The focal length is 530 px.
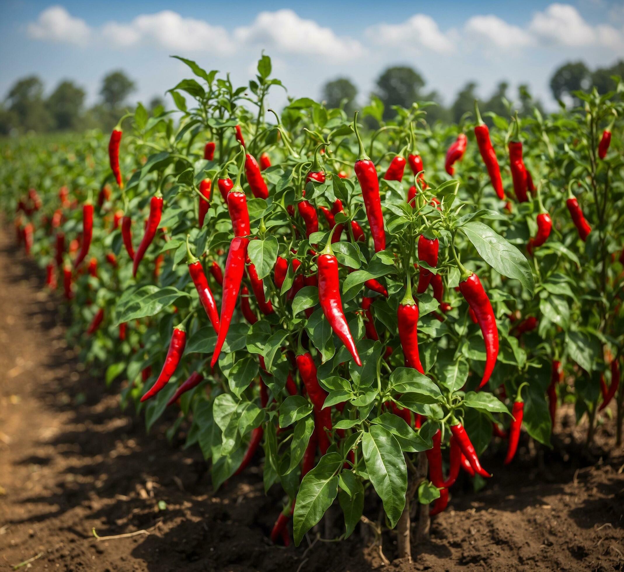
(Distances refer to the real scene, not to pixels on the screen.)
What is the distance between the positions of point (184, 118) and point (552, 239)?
224cm

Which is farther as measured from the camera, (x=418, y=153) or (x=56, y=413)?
(x=56, y=413)

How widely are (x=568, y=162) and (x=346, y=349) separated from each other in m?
2.09

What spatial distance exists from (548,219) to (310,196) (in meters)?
1.38

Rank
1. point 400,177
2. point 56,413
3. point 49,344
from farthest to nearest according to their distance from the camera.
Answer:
1. point 49,344
2. point 56,413
3. point 400,177

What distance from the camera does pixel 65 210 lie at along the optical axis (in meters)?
7.81

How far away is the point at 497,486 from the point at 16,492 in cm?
368

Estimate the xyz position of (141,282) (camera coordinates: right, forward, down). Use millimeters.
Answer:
(-1011, 3154, -18)

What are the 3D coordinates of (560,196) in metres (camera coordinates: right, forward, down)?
(1.59, 3.39, -0.57)

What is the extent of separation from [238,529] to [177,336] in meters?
1.40

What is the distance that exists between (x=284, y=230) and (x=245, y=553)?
5.95 feet

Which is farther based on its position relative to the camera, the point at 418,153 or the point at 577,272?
the point at 577,272

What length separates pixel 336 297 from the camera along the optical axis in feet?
6.56

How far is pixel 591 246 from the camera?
10.5 feet

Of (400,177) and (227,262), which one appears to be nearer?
(227,262)

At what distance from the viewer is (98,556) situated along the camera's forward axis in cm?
304

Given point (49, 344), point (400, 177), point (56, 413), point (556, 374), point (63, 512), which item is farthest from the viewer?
point (49, 344)

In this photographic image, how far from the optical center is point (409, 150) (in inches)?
104

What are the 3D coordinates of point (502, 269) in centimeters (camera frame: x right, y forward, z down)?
(68, 189, -6)

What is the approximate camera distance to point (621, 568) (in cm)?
248

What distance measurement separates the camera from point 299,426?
226 centimetres

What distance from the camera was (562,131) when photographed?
3.38 meters

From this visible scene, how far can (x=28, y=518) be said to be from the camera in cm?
383
